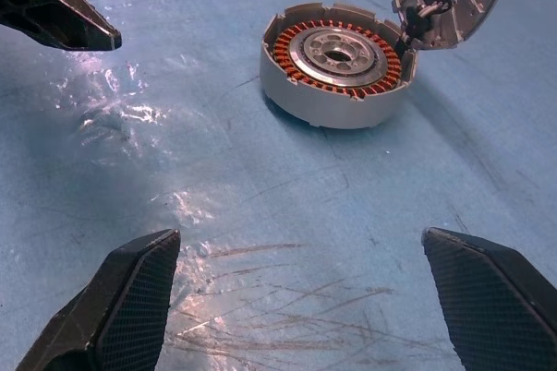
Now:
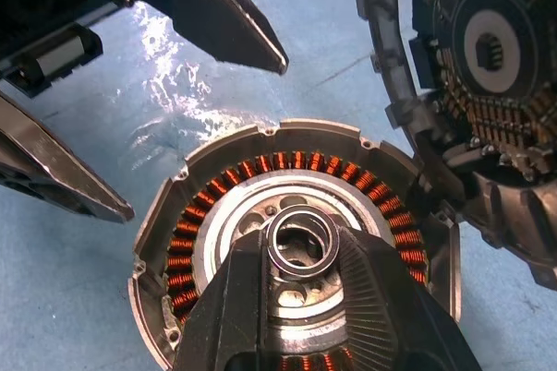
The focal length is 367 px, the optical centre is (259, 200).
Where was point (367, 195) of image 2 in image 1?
moved
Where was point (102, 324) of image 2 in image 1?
[61, 262]
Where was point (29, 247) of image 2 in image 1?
out of view
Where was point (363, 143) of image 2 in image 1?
moved
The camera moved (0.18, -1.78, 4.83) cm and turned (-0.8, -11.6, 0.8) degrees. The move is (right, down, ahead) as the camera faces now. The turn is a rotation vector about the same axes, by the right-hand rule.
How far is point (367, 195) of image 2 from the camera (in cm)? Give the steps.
Match in image 1: it moved, so can't triangulate
Estimated depth ≈ 11.6 cm
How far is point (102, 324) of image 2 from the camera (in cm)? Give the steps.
Match in image 1: (61, 262)
Lens distortion: small
Corrected for the turn = (61, 262) rotated by (0.8, 11.6, -0.8) degrees = (150, 254)
Shift in y = 254 − 324 = -70 px
Pixels from centre = 254 − 200 = 54 px
Depth = (focal length × move down − pixels from centre × move ahead) ÷ shift = (367 × (-1.78) − 54 × 4.83) ÷ (-70) = (-653.26 − 260.82) ÷ (-70) = -914.08 ÷ (-70) = 13.1 cm
